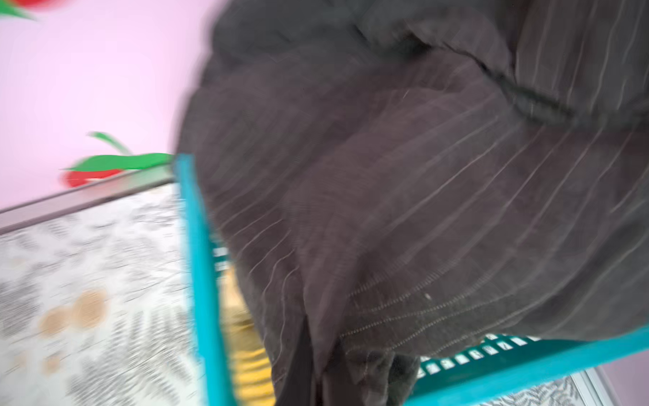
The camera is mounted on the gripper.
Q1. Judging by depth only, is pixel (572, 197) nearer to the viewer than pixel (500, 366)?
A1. Yes

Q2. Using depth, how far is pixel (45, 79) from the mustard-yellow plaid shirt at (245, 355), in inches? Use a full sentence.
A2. The mustard-yellow plaid shirt at (245, 355) lies at a distance from pixel (45, 79) of about 10.2 in.

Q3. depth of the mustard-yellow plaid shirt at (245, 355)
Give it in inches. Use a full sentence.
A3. The estimated depth of the mustard-yellow plaid shirt at (245, 355) from the camera is 6.2 in.

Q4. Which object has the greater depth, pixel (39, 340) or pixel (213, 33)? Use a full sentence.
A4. In terms of distance to the camera, between pixel (39, 340) and pixel (213, 33) the larger belongs to pixel (39, 340).

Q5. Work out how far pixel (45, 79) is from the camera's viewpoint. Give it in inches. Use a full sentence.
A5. Seen from the camera, pixel (45, 79) lies at a depth of 7.4 in.

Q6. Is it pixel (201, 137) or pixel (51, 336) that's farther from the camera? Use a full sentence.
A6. Looking at pixel (201, 137) and pixel (51, 336), the one further back is pixel (51, 336).

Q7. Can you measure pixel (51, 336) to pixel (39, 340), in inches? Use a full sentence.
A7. Pixel (39, 340) lies at a distance from pixel (51, 336) of about 0.5 in.

